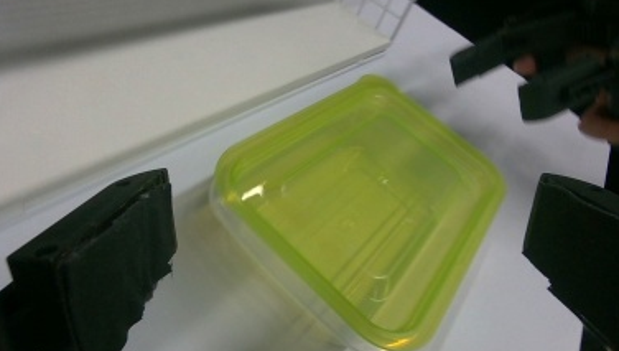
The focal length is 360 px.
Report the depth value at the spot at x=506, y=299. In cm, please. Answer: Around 22.2 centimeters.
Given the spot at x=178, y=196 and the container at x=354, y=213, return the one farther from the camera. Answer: The container at x=354, y=213 is further away.
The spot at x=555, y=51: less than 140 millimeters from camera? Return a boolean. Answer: False
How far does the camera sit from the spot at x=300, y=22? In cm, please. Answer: I'd say 32.4 centimeters.
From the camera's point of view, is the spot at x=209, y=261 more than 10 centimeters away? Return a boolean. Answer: True
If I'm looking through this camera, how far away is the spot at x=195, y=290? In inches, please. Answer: The depth is 6.5 inches.
